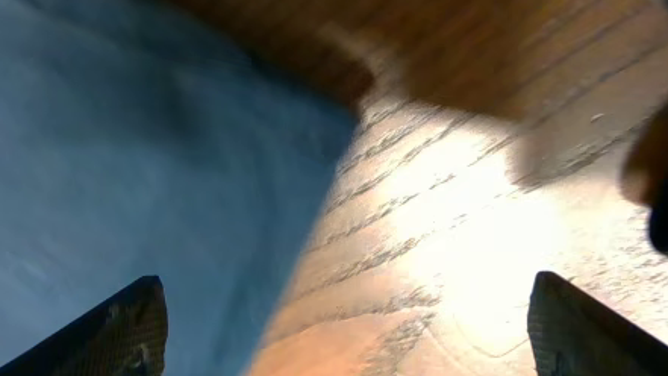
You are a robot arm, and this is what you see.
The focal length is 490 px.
Q1. how much do we translate the arm in the plane perpendicular to the gripper's axis to target the stitched blue fabric at (94, 156)
Report lengths in millimetres. Digits only. Use signs: + is right and up.
A1. [-71, +7]

Q2. By how much should the gripper move forward to bring its tips level with the stitched blue fabric at (94, 156), in millimetres? Digits only.
A2. 52

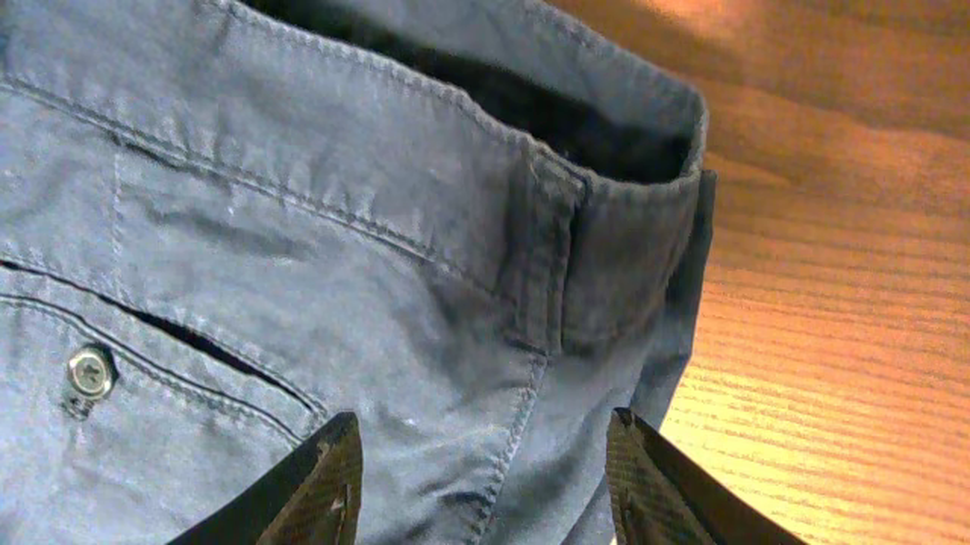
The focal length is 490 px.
Q3. how much do we translate the arm in the plane perpendicular to the gripper's axis to target the denim trousers at (358, 199)
Report lengths in millimetres. Digits only. Positive means right and up.
A3. [-32, +35]

Q4. By how much should the gripper move forward to bring its tips level with the denim trousers at (358, 199), in millimetres? Digits only.
A4. 53

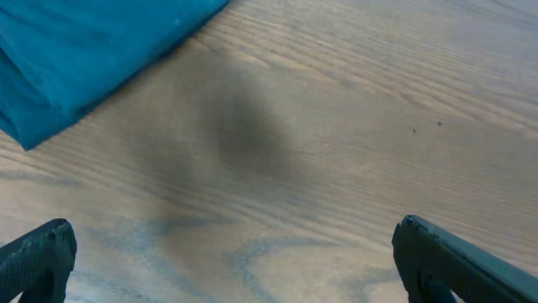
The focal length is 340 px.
Q5. how much do we translate the arm in the plane perpendicular to the gripper's axis to target the stitched blue fabric at (58, 4)
Report lengths in millimetres. Digits only. Use signs: + is right and up.
A5. [-156, +29]

Q6. By how much should the gripper move forward to bring its tips level with the stitched blue fabric at (58, 4), in millimetres? Digits only.
A6. 238

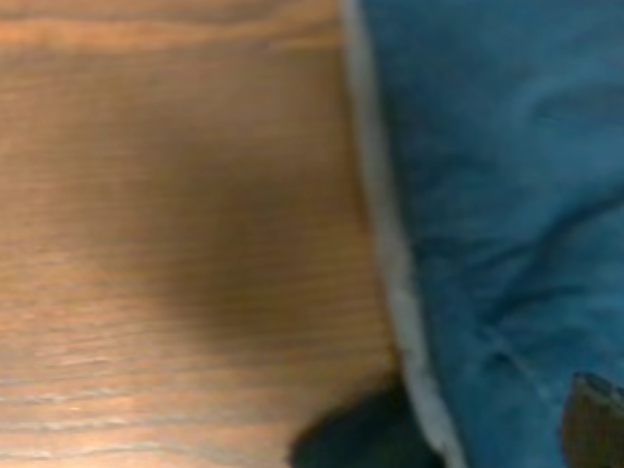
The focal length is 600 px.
Q7. how much do we translate the arm in the plane perpendicular to the gripper's axis to target the stitched blue fabric at (612, 17)
Report lengths in millimetres. Digits only. Positive means right and up.
A7. [+167, +37]

Q8. By how much should the gripper move forward to bring its tips level with the stitched blue fabric at (612, 17), in millimetres? Digits only.
A8. 227

